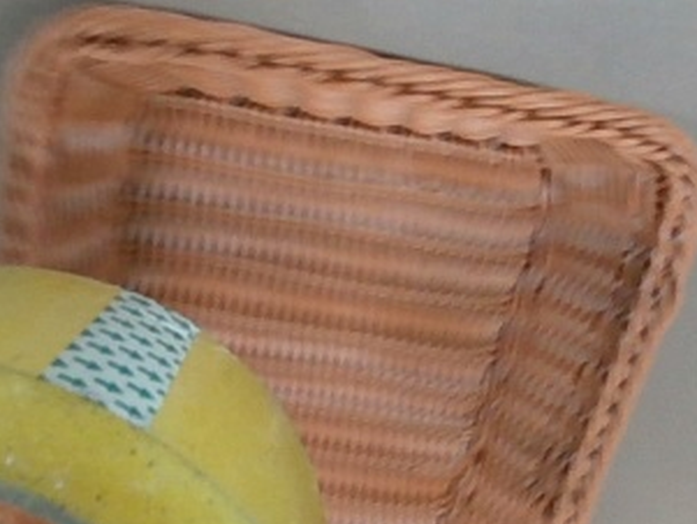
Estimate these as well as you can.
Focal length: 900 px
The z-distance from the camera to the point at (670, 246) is 31.6 cm.
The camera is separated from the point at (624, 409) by 33.8 cm.
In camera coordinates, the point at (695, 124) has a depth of 36.0 cm.
